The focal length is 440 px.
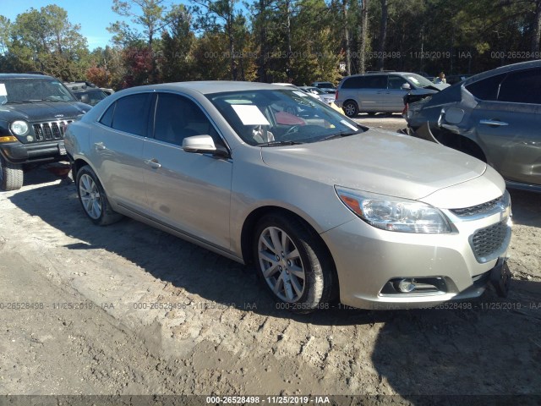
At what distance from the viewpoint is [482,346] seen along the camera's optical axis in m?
2.78

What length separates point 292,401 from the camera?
8.03 feet

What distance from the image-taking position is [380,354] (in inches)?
108

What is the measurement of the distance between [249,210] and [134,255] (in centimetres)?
184

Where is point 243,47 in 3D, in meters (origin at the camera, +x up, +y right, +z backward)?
(12.20, -2.09, -34.38)

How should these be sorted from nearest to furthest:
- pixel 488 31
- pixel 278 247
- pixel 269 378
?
pixel 269 378 < pixel 278 247 < pixel 488 31

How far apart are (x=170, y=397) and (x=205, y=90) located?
2.57 m

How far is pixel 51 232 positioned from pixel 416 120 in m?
4.90

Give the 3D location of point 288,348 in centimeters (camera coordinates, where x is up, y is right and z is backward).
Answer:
(-96, 12, -286)

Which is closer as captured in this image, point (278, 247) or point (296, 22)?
point (278, 247)

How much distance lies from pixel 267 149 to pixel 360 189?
87cm

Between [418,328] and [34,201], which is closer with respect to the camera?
[418,328]

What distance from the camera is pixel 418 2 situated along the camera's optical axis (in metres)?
45.8

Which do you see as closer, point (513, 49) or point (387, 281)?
point (387, 281)

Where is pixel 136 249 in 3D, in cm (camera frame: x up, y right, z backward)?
(-48, -141, -460)

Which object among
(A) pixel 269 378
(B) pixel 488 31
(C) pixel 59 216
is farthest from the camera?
(B) pixel 488 31

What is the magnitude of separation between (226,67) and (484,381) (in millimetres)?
35277

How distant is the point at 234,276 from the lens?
3.88m

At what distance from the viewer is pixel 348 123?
4250mm

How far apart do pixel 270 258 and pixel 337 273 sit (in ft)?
1.93

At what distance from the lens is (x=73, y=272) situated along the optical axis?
4117 millimetres

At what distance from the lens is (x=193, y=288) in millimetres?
3715

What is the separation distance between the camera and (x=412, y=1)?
4591cm
